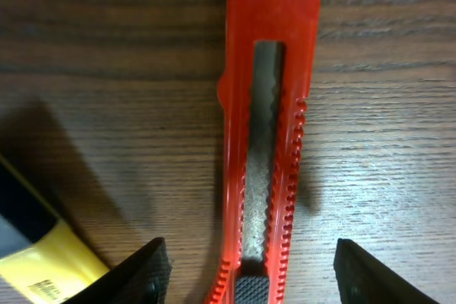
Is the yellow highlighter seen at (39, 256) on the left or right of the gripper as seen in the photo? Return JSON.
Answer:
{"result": "left"}
